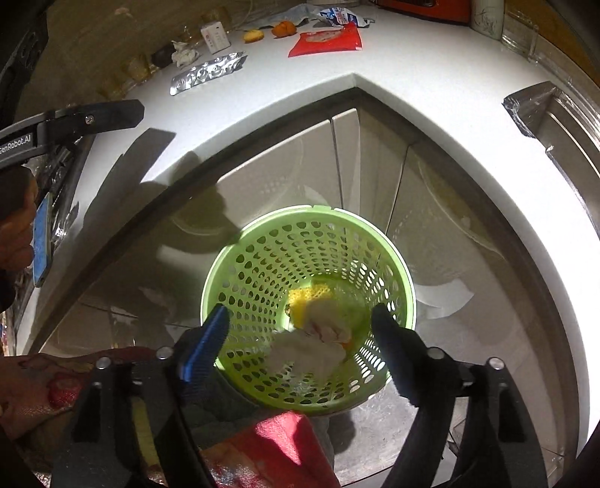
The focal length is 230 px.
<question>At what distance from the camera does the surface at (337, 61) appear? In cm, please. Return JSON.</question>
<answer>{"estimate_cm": 18.9}</answer>
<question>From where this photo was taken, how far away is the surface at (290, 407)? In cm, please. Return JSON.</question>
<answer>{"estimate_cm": 22.2}</answer>
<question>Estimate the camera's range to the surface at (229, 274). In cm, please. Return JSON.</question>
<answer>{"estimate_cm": 32.4}</answer>
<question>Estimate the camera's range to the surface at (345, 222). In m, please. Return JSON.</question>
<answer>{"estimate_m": 0.296}</answer>
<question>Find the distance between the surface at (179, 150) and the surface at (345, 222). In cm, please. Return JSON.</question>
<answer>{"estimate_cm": 21.5}</answer>
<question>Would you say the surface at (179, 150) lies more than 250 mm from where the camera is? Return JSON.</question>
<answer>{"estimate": false}</answer>
